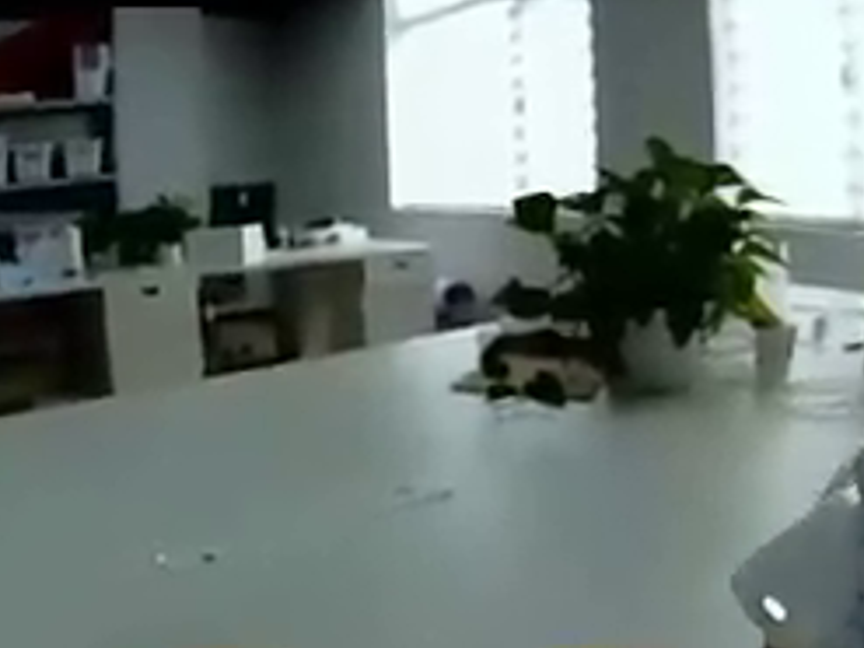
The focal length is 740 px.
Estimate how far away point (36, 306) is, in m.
4.568
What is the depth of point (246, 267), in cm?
329.7
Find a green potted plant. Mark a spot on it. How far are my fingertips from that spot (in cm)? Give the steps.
Where the fingertips would meet: pixel (386, 614), depth ≈ 12.4 cm
Green potted plant: pixel (666, 253), depth ≈ 99.1 cm
Ahead = object depth - fingertip depth = 99.1 - 12.4 = 86.7 cm
Right of the fingertips ≈ 37.5 cm
Down from the fingertips ≈ -15.6 cm
Distance = sqrt(ahead^2 + right^2 + down^2) = sqrt(86.7^2 + 37.5^2 + (-15.6)^2) = 95.7 cm
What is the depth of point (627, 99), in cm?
297.6
